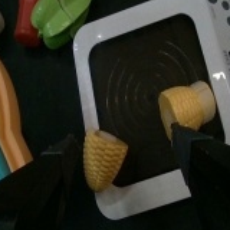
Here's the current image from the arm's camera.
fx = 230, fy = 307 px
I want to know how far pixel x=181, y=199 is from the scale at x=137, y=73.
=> 4.2 inches or so.
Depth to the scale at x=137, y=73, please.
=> I'd say 9.7 inches.
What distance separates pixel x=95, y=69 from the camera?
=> I'd estimate 9.9 inches.
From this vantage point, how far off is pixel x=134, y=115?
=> It's about 9.4 inches away.
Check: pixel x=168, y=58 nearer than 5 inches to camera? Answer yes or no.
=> no
